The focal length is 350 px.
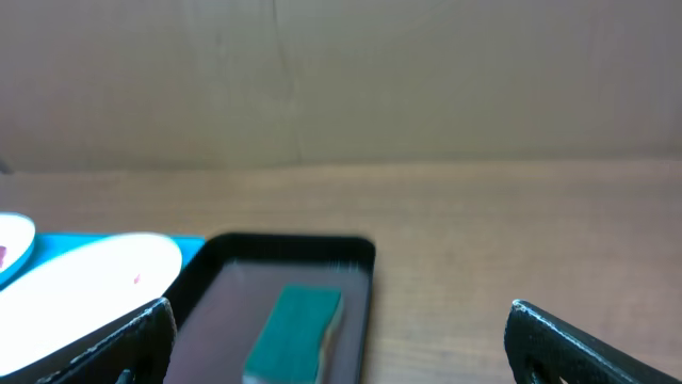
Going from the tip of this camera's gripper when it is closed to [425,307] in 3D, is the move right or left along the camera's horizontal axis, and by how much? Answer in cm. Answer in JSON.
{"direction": "right", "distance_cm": 8.1}

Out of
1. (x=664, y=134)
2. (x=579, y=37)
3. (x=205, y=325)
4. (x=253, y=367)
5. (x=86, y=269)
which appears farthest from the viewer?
(x=664, y=134)

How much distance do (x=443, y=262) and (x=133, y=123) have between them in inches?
24.64

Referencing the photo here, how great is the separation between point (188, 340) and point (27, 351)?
14.6 centimetres

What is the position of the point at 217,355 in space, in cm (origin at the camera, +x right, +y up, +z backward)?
(-10.1, -13.9, -29.0)

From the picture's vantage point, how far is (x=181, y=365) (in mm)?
284

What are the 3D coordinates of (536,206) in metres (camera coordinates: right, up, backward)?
(0.260, -0.021, -0.449)

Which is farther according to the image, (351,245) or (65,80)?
(65,80)

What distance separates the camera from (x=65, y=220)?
21.23 inches

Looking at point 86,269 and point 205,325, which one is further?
point 86,269

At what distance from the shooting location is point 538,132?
1.822ft

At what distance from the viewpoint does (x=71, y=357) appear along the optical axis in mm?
62

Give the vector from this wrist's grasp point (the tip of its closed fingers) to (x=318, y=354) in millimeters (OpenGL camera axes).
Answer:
(-14, -85, -157)

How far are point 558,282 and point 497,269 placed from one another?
55mm

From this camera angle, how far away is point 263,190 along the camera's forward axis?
569 millimetres

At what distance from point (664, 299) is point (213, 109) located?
649 mm

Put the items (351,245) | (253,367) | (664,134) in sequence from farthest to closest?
(664,134)
(351,245)
(253,367)

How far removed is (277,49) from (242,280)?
370 millimetres

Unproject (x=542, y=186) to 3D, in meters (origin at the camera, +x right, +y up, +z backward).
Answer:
(0.294, 0.006, -0.492)

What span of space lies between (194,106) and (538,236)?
22.80 inches

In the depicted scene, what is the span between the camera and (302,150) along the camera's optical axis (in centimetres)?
63.6

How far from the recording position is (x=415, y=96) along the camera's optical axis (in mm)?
557

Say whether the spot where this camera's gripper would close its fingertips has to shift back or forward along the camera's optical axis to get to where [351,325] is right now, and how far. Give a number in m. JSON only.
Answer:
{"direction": "forward", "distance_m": 0.210}

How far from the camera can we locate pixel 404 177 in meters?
0.56

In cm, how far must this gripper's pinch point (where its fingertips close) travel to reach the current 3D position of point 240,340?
24.5

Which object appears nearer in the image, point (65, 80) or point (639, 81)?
point (639, 81)

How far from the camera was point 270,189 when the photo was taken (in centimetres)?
57.1
